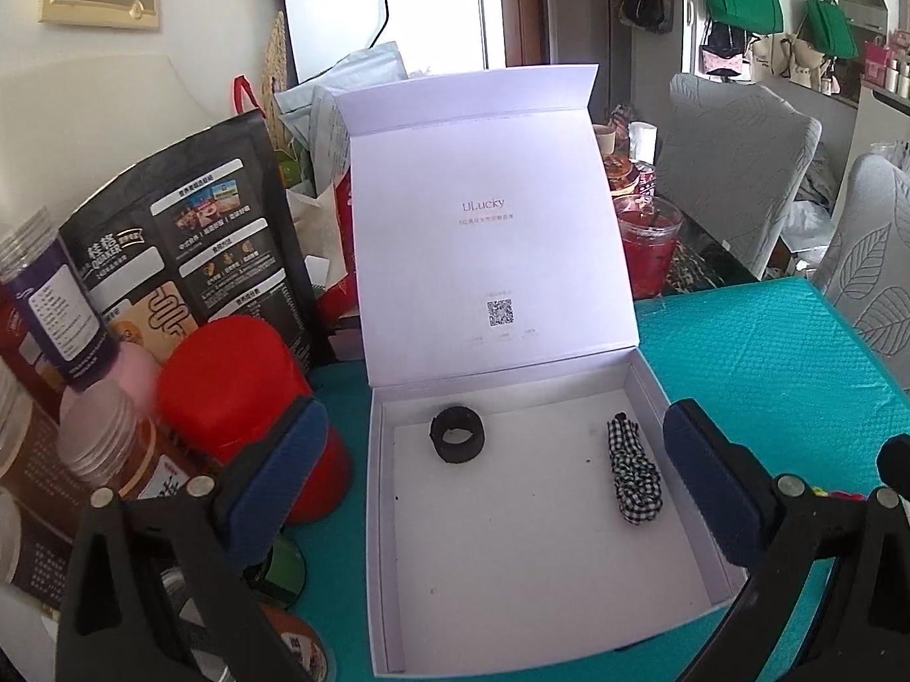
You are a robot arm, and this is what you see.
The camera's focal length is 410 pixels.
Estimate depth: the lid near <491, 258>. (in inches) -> roughly 12.8 inches
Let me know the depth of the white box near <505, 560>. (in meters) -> roughly 0.237 meters
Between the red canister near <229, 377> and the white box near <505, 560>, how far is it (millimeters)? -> roughly 219 millimeters
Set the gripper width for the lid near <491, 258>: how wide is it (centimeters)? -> roughly 22.1 centimeters
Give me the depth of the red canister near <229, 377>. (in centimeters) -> roughly 19.9 centimeters
